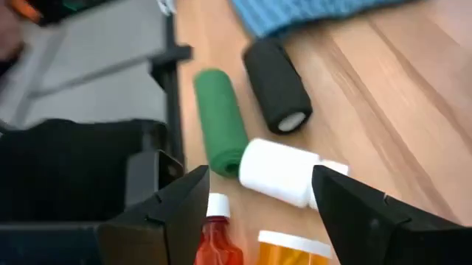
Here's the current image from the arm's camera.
(1) Which statement about distance from the camera is true: the orange bottle at [290, 249] is nearer or the green wrap roll at [220, 120] is nearer?
A) the orange bottle is nearer
B) the green wrap roll is nearer
Solution: A
(2) After turning the picture upside down, would the red bottle at [216, 235] end up nearer the top edge than the white bottle at [279, 171]?
A) yes
B) no
Solution: A
(3) Once the picture is rotated 180 degrees, which would have the larger top-origin y pixel value, the green wrap roll at [220, 120] or the orange bottle at [290, 249]?
A) the orange bottle
B) the green wrap roll
Solution: B
(4) Judging sizes from this photo as if everything were the same distance away, would you underestimate or overestimate the size of the orange bottle at [290, 249] relative to the green wrap roll at [220, 120]?
A) underestimate
B) overestimate
Solution: B
